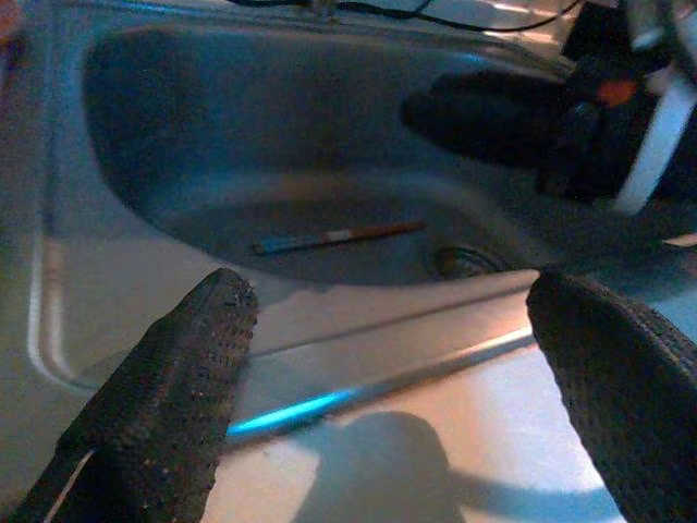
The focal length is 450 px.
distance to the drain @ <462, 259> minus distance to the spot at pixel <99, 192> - 343 mm.
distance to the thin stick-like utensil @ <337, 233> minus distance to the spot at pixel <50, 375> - 370 mm.
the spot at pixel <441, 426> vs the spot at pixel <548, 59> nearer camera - The spot at pixel <441, 426>.
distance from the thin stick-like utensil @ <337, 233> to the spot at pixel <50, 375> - 378 mm.
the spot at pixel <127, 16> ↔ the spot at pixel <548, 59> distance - 454 mm.
